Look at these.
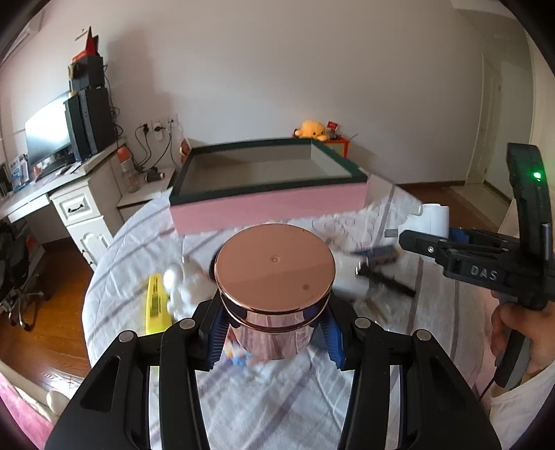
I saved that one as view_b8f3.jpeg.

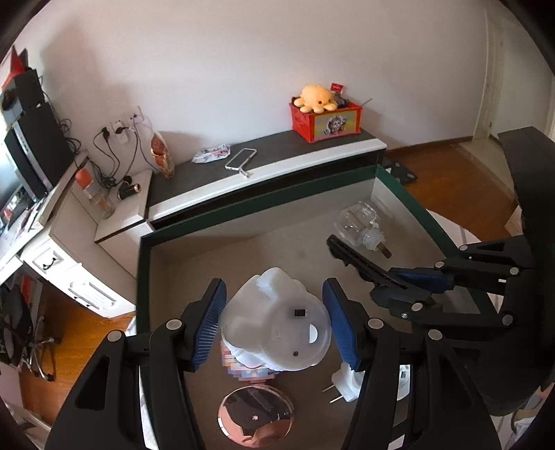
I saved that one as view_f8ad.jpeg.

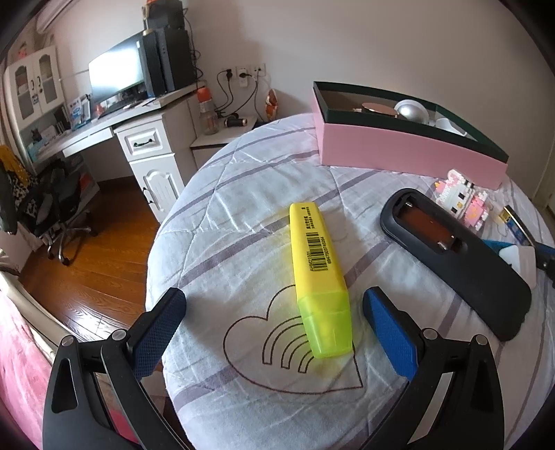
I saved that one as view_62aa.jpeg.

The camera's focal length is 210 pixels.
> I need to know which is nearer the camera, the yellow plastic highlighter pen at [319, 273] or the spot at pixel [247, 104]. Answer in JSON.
{"answer": "yellow plastic highlighter pen at [319, 273]"}
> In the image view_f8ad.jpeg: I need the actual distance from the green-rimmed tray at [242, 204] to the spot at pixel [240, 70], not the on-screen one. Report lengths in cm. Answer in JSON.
{"answer_cm": 91.9}
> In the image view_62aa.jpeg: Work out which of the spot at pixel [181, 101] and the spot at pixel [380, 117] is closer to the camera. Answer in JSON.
{"answer": "spot at pixel [380, 117]"}
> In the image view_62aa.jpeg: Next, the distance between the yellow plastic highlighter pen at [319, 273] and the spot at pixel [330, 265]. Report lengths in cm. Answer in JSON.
{"answer_cm": 0.8}
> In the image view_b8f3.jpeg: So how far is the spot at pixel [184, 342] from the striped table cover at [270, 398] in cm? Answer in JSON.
{"answer_cm": 10.5}
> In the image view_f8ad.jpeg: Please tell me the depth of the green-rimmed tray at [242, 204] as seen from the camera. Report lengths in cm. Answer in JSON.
{"answer_cm": 20.7}
